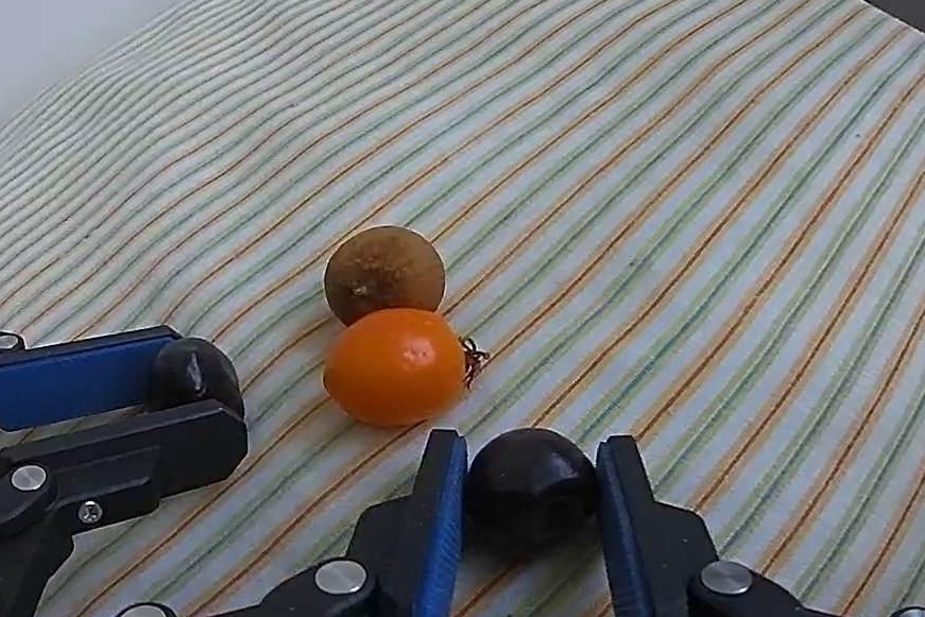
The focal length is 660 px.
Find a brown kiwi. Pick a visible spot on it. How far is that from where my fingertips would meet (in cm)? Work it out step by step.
Where the fingertips would meet: pixel (527, 472), depth ~ 12.9 cm
Brown kiwi: pixel (390, 267), depth ~ 13.8 cm
Ahead = object depth - fingertip depth = 13.8 - 12.9 = 0.9 cm
Right of the fingertips ~ -2.9 cm
Down from the fingertips ~ -4.2 cm
Straight-line distance = sqrt(ahead**2 + right**2 + down**2) = sqrt(0.9**2 + (-2.9)**2 + (-4.2)**2) = 5.2 cm
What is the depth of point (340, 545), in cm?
11.8
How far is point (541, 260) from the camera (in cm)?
15.9
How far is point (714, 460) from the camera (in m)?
0.125
